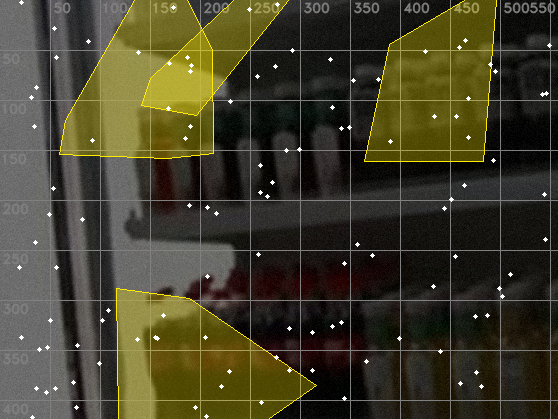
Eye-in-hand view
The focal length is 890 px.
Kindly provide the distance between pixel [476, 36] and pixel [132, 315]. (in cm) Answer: 126 cm
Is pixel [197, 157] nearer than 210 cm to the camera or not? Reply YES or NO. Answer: YES
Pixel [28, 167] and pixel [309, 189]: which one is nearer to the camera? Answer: pixel [309, 189]
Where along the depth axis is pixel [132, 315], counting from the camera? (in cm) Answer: 241 cm
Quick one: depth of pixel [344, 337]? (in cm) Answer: 139 cm
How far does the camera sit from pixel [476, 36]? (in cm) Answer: 155 cm
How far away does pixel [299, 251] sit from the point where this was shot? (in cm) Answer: 181 cm
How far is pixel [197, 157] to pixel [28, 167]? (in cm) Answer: 115 cm
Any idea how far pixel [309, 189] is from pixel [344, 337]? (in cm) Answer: 25 cm
